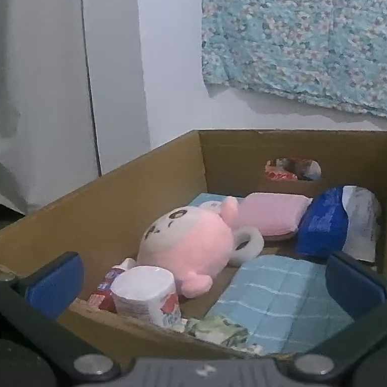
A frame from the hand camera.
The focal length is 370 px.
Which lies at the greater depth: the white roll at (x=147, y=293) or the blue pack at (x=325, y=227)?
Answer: The blue pack is more distant.
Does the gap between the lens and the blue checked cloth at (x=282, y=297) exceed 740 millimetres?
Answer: No.
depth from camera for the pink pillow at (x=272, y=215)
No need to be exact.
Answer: Depth: 425 millimetres.
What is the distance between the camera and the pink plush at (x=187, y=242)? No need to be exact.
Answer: 312 millimetres.
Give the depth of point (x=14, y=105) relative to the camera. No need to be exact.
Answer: Approximately 1400 millimetres.
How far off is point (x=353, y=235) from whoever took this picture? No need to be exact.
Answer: Maybe 339 millimetres.
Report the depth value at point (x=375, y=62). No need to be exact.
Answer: The camera is 1444 millimetres from point (x=375, y=62).
